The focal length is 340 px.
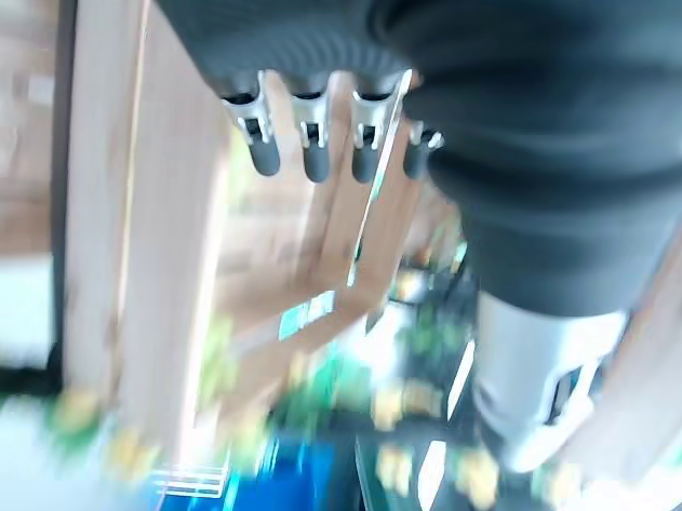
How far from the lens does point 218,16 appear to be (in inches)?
2.86

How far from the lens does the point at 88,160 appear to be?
19.8 cm

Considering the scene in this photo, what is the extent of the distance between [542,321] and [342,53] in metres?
0.071

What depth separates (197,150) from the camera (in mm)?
175

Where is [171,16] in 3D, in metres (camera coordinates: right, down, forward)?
(-0.036, -0.050, 0.076)

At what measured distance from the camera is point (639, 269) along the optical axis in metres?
0.061

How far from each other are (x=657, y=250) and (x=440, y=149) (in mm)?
44

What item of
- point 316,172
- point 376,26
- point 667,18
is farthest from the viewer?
point 316,172

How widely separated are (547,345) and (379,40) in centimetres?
7.2

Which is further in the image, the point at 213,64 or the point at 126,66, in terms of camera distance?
the point at 126,66

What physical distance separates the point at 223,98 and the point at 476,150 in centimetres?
8.2

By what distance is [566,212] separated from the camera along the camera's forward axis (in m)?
0.054

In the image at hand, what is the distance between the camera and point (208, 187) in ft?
0.573

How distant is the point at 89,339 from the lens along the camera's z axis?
0.733 ft

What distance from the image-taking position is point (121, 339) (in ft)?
0.704

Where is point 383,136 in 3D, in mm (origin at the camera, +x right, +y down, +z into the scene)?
(20, -55, 159)

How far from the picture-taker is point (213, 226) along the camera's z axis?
180 millimetres

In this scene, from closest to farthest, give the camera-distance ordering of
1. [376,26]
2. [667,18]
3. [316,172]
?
1. [667,18]
2. [376,26]
3. [316,172]

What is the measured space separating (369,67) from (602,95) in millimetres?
49

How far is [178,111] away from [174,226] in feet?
0.188

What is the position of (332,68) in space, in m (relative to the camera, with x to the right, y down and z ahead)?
(-0.002, -0.043, 0.082)

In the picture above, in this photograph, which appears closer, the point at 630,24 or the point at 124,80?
the point at 630,24

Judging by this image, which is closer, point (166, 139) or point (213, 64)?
point (213, 64)
